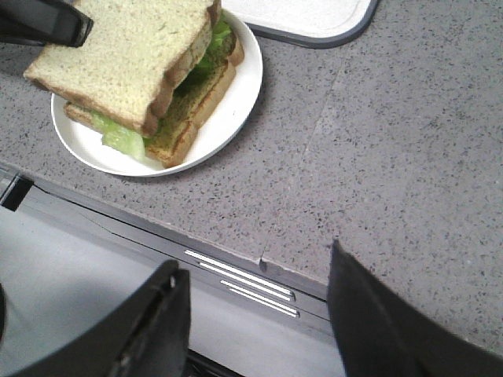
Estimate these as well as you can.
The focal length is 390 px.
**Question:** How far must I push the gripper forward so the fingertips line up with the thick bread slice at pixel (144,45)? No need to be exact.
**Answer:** 8 inches

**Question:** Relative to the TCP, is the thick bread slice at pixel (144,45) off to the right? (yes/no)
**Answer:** no

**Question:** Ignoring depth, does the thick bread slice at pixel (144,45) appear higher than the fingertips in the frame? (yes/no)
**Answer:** yes

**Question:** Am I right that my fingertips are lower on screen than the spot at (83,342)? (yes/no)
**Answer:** no

